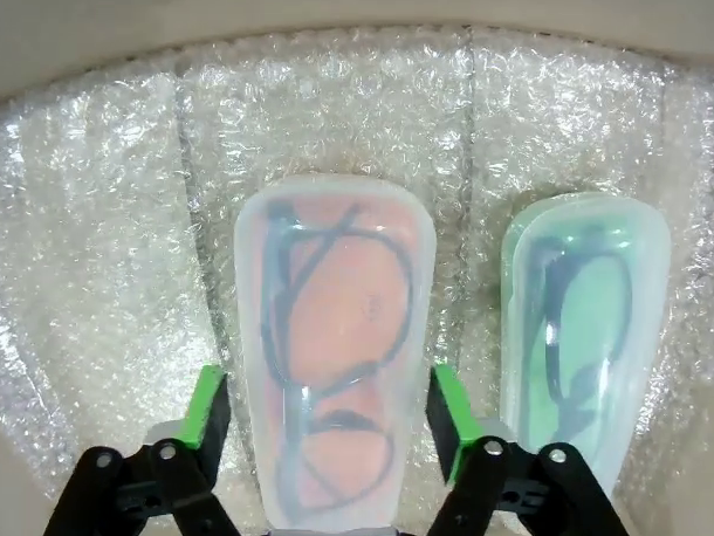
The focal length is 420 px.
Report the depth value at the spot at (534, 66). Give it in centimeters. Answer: 11.7 cm
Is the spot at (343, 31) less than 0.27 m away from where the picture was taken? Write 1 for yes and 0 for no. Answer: 1
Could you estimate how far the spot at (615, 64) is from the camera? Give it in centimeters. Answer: 11.4 cm
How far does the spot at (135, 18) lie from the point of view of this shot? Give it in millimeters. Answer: 77 mm
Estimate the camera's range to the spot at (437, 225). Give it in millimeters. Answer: 140 mm
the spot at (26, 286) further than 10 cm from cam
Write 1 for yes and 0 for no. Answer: 1
